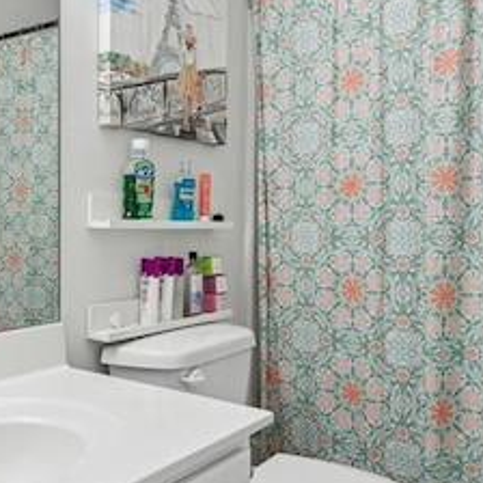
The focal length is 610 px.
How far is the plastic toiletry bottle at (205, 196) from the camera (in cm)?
177.4
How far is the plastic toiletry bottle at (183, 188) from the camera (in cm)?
169.5
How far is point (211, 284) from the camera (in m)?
1.778
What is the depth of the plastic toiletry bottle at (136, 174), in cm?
152.9
